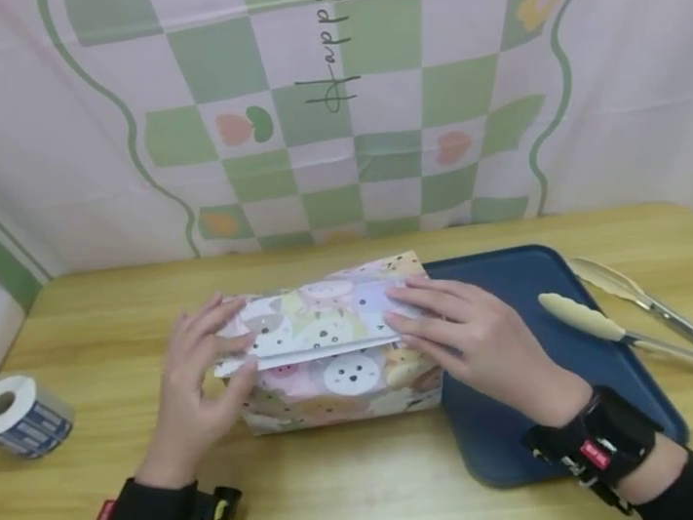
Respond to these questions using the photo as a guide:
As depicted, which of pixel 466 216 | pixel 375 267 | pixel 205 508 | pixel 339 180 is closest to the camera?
pixel 205 508

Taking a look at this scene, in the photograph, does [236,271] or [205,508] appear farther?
[236,271]

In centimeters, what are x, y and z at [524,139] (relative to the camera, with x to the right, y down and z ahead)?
(23.4, -17.6, 60.7)

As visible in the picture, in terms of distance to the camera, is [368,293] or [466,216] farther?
[466,216]

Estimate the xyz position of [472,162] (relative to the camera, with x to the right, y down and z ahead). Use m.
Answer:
(0.169, -0.146, 0.622)

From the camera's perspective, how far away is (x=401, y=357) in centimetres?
42.8

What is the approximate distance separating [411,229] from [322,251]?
14.5 centimetres

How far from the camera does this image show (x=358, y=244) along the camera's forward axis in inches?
29.56

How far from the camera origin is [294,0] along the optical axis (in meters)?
0.423

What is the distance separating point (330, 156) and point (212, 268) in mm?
301

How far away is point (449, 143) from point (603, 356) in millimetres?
333

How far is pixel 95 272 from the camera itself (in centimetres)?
74.3

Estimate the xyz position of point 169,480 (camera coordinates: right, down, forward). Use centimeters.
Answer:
(-13.9, 19.0, 37.8)

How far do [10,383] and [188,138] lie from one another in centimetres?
35.9

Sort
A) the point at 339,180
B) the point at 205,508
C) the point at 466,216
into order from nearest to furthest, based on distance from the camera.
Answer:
the point at 205,508 < the point at 339,180 < the point at 466,216

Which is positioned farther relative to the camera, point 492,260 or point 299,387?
point 492,260

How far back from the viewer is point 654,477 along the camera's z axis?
0.359 meters

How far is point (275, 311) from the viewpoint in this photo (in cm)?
42.5

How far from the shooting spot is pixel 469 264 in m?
0.670

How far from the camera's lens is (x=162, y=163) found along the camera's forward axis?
568 millimetres

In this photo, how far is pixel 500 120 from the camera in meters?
0.572

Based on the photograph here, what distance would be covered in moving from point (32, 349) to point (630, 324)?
768 mm

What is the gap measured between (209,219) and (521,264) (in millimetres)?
450
